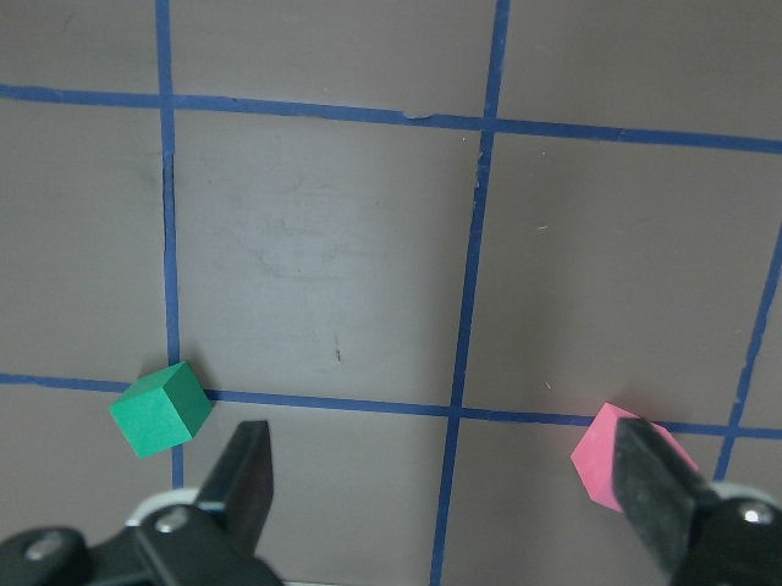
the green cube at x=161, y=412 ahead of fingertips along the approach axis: 0.255 m.
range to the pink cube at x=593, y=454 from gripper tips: 0.348 m.
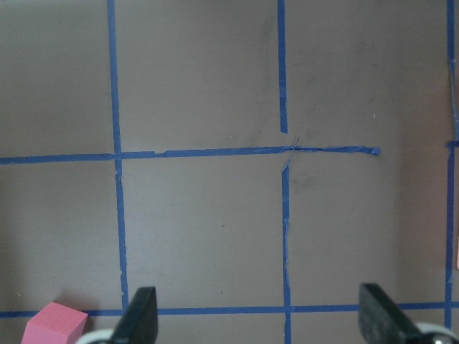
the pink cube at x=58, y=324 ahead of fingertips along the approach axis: 0.281 m.
